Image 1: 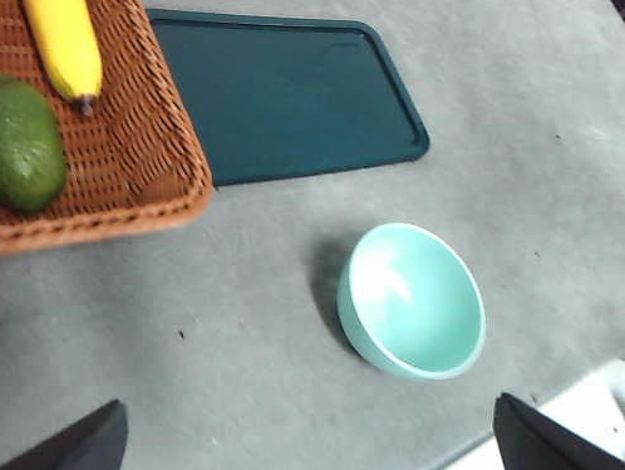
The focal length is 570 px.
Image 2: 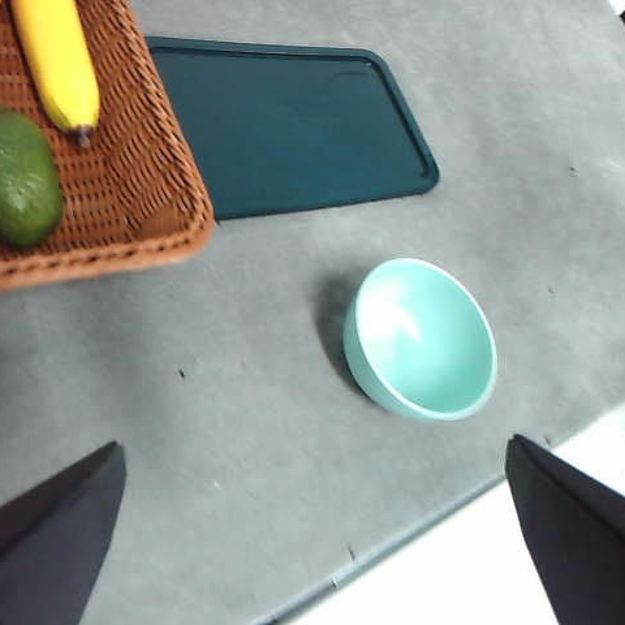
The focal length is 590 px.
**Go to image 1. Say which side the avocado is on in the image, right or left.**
Left

